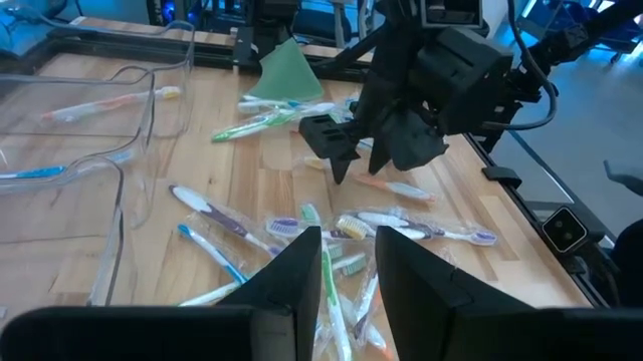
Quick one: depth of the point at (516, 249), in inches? 15.7 inches
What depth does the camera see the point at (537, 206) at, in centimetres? 192.3 centimetres
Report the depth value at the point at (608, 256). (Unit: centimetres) 36.2 centimetres
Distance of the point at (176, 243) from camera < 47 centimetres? yes
